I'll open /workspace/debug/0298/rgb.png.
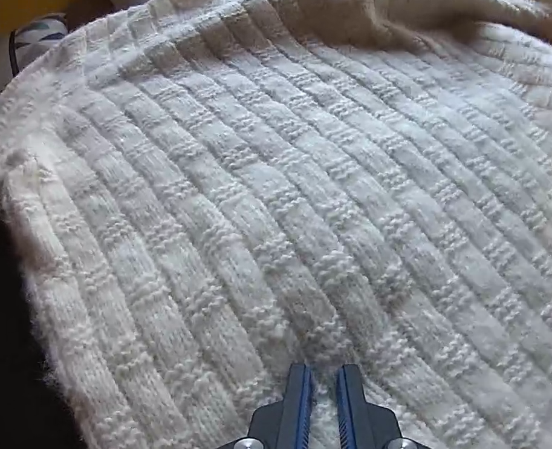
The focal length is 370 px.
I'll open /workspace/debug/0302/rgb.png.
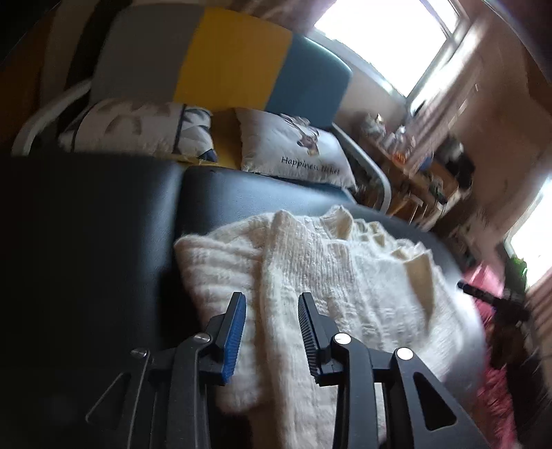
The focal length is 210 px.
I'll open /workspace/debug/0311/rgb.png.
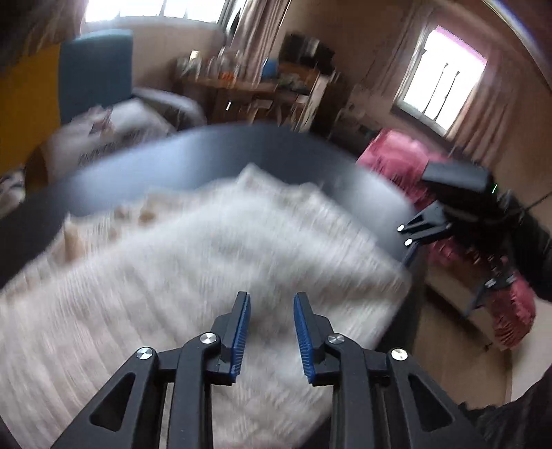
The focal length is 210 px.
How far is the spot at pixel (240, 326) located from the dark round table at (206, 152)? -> about 33.9 centimetres
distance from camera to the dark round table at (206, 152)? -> about 34.5 centimetres
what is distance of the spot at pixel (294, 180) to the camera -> about 34.9 centimetres
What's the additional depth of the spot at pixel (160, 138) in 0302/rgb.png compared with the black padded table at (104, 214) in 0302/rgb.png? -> about 29.5 centimetres
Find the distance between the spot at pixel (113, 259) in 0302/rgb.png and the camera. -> about 15.4 centimetres
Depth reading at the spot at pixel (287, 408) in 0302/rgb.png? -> about 9.8 centimetres
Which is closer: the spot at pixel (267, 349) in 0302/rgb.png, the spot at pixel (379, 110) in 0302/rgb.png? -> the spot at pixel (267, 349) in 0302/rgb.png
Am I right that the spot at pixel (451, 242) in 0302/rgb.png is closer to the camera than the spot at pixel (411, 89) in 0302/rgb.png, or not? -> no
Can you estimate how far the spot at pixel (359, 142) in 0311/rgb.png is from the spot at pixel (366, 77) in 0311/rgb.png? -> about 89.8 centimetres
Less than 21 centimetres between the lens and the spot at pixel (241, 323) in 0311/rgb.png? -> yes
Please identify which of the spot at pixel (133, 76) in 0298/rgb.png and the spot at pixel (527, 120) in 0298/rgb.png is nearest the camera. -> the spot at pixel (527, 120) in 0298/rgb.png
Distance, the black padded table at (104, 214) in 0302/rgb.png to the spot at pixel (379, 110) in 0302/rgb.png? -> about 168.1 centimetres
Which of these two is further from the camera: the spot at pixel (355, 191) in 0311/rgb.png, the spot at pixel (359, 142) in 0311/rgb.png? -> the spot at pixel (359, 142) in 0311/rgb.png
